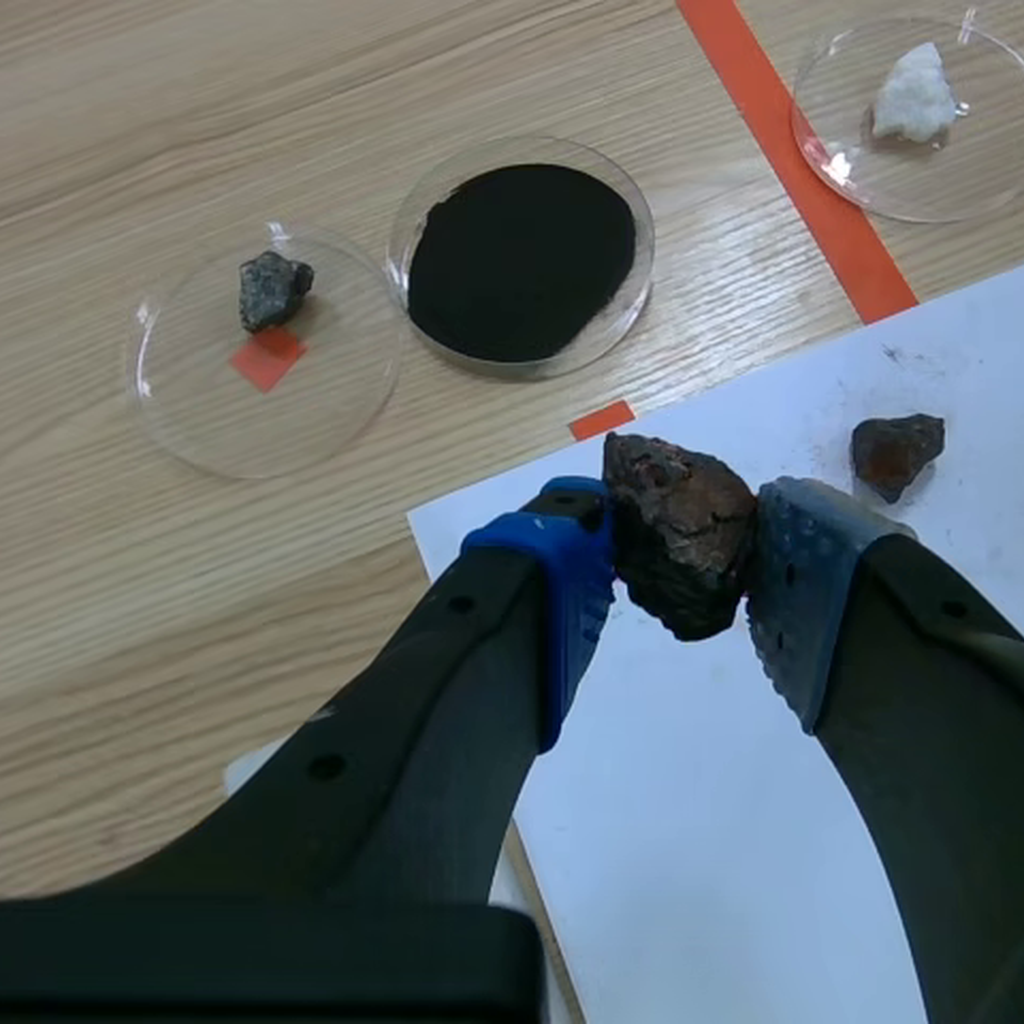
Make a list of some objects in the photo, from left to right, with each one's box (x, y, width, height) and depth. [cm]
clear petri dish: [128, 222, 277, 256]; 27.5 cm
orange tape strip: [230, 326, 77, 67]; 27.8 cm
dark gray rock: [239, 250, 75, 83]; 26.8 cm
clear petri dish: [384, 137, 271, 243]; 27.5 cm
black powder: [407, 164, 229, 199]; 28.2 cm
orange tape strip: [570, 399, 66, 43]; 26.5 cm
dark gray rock: [604, 433, 153, 207]; 13.6 cm
orange tape strip: [676, 0, 241, 324]; 28.1 cm
dark gray rock: [851, 414, 94, 89]; 24.2 cm
white rock: [873, 43, 83, 100]; 28.1 cm

